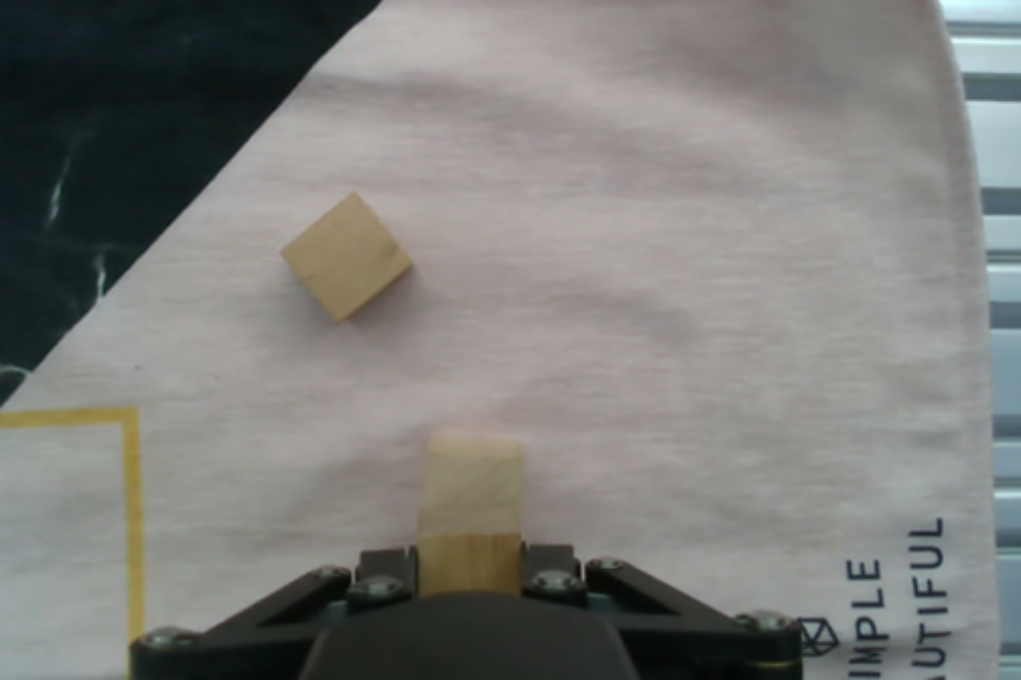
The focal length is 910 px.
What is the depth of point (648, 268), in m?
0.314
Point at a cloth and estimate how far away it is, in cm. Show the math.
Pixel: (642, 132)
Edge pixels: (90, 314), (985, 314)
Span in the image = 985 - 90 = 895 px
True span ~ 30.0 cm
Distance from the camera = focal length * true span / span in the image = 910 * 30.0 / 895 = 30.5 cm
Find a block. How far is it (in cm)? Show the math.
Pixel: (348, 260)
Edge pixels: (310, 288), (384, 228)
Span in the image = sqrt((384 - 310)**2 + (288 - 228)**2) = 95 px
True span ~ 2.9 cm
Distance from the camera = focal length * true span / span in the image = 910 * 2.9 / 95 = 27.8 cm
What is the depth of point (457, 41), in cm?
31.0
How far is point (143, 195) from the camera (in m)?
0.307
